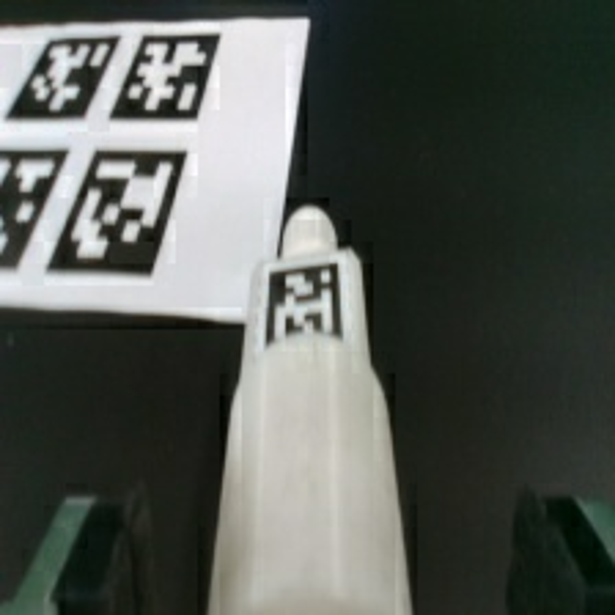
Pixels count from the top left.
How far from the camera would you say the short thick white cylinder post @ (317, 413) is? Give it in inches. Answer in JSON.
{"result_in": 3.6}

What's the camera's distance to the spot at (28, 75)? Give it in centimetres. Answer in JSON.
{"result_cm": 24.4}

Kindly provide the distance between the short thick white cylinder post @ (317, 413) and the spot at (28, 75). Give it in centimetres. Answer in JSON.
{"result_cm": 23.6}

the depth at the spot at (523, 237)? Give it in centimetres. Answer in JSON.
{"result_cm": 16.7}

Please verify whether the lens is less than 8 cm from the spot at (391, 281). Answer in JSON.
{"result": false}

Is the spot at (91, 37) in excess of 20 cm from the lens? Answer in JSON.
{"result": true}

